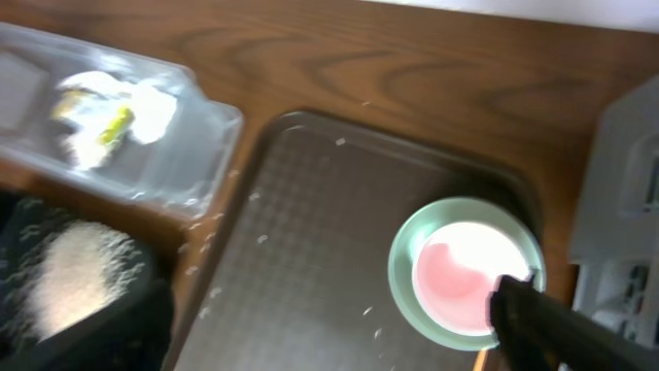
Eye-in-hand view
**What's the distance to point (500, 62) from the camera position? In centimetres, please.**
36.1 cm or so.

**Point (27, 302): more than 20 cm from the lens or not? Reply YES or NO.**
YES

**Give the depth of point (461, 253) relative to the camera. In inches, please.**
It's about 9.4 in away.

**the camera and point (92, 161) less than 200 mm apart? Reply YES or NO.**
NO

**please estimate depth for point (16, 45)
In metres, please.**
Its depth is about 0.404 m.

